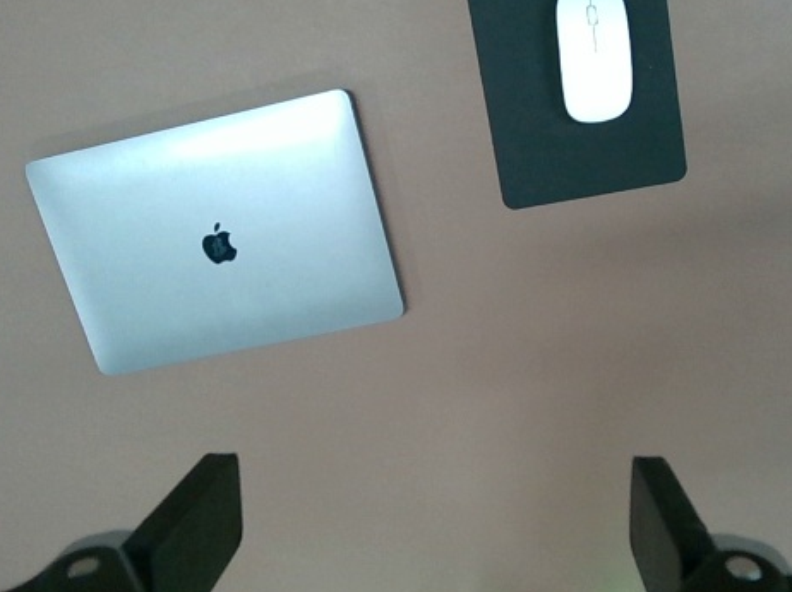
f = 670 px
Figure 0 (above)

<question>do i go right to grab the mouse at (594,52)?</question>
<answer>Yes</answer>
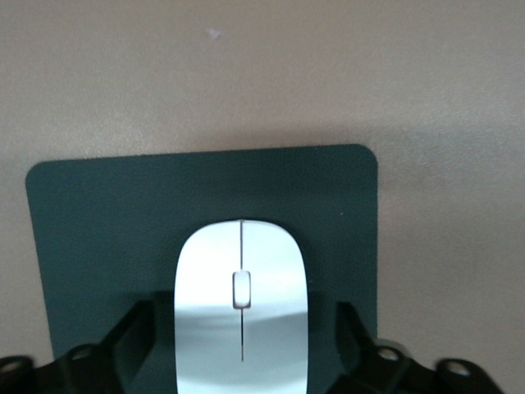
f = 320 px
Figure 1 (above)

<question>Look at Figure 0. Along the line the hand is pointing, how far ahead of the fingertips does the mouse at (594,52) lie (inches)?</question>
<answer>15.6</answer>
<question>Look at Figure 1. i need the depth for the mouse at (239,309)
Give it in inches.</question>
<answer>5.3</answer>
